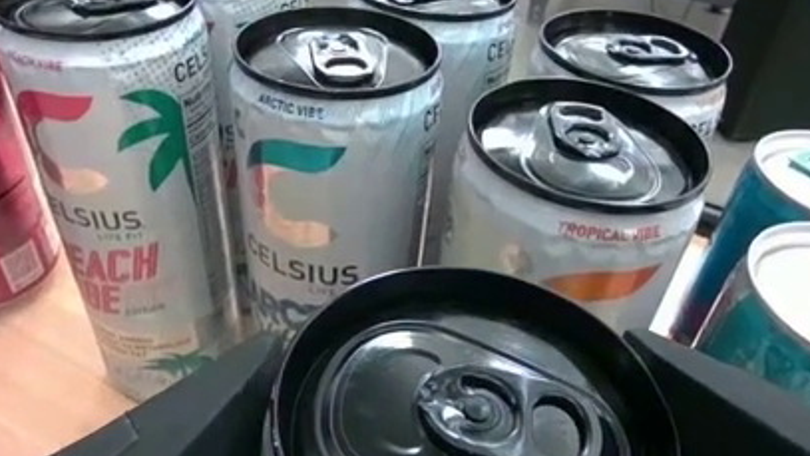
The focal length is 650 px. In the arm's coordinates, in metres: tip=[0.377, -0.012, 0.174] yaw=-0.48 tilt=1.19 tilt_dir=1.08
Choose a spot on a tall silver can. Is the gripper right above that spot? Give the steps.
Tall silver can: pixel (470, 421)
Going straight down, the gripper lands at: (469, 363)
Gap right in the picture: about -0.002 m
Gap up in the picture: about -0.019 m
Picture right, in the arm's axes = (cos(yaw), sin(yaw)) = (cos(-0.48), sin(-0.48)) = (0.887, -0.462)
Picture up, in the arm's axes = (-sin(yaw), cos(yaw)) = (0.462, 0.887)
Move = gap right * picture right + gap up * picture up = -0.002 * (0.887, -0.462) + (-0.019) * (0.462, 0.887) = (-0.011, -0.016) m
New position = tip + move = (0.377, -0.012) + (-0.011, -0.016) = (0.366, -0.028) m
Length of the move = sqrt((-0.011)^2 + (-0.016)^2) = 0.019 m
Lined up (within 0.02 m)? 0.019 < 0.02, so yes
